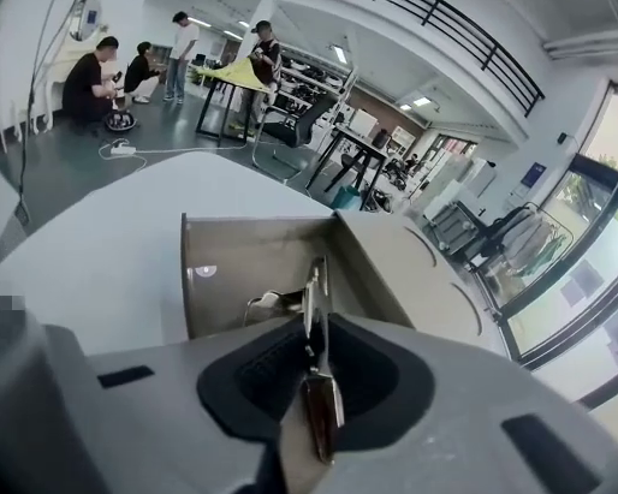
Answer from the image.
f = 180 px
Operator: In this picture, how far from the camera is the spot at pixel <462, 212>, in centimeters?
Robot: 246.7 centimeters
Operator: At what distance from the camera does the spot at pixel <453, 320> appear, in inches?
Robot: 6.6 inches
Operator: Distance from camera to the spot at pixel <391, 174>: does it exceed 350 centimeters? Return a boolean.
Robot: true
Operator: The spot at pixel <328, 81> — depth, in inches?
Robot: 90.6 inches
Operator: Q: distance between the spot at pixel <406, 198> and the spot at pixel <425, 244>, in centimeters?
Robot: 506.0 centimeters
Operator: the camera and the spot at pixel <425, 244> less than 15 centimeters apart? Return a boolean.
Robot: false
